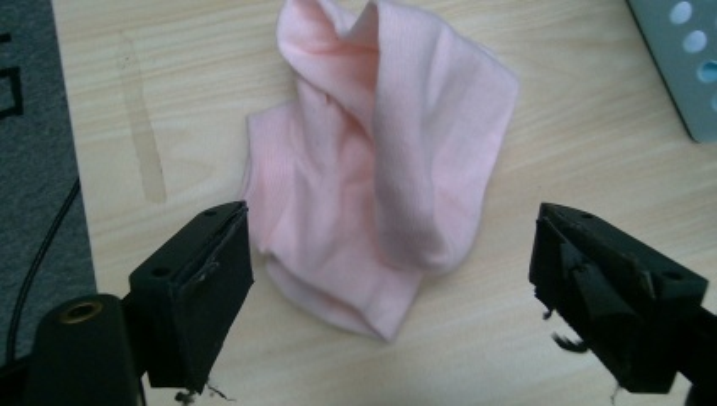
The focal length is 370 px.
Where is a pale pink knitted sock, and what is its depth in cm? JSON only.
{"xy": [344, 178], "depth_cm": 17.2}
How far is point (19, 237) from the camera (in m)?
0.780
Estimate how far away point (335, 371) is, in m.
0.157
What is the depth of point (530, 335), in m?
0.162
